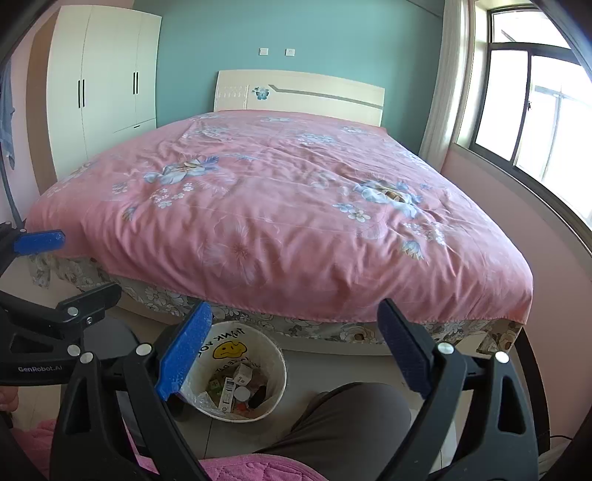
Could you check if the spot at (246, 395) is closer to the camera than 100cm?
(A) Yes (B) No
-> (A) Yes
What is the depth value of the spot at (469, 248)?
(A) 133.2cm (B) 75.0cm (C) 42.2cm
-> (C) 42.2cm
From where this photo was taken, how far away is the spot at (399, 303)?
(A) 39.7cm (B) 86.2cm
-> (A) 39.7cm
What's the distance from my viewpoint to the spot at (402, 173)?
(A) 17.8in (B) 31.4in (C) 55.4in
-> (B) 31.4in
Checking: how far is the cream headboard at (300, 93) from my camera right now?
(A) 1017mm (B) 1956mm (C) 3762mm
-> (B) 1956mm
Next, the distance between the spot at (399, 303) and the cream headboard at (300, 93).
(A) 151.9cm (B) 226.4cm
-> (B) 226.4cm
